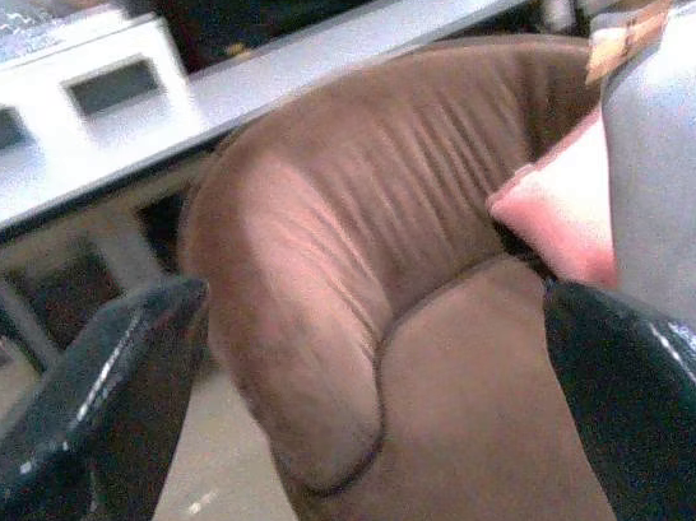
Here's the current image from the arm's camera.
Query: Roughly how much farther back than the spot at pixel (315, 409) is the spot at pixel (14, 50)? Report lengths in cm. A rough figure will do.
Result: 58
Query: If I'm looking through this camera, how far away is the spot at pixel (407, 340)? Report lengths in cm. A rough figure will do.
Result: 77
Query: What's the additional depth of the spot at pixel (356, 177) compared with the spot at pixel (125, 319)? Report lengths in cm. A rough figure will do.
Result: 68
